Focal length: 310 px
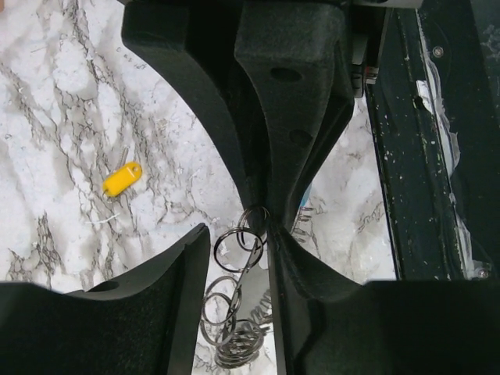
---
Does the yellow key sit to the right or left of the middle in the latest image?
left
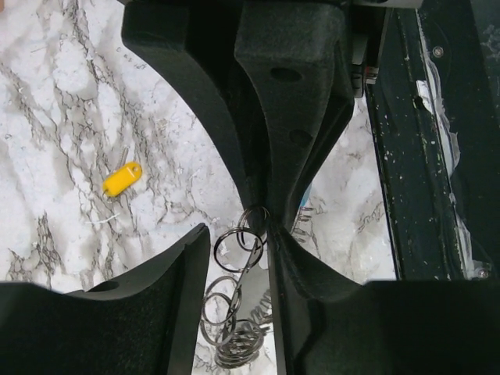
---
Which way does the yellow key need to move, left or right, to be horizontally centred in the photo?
right
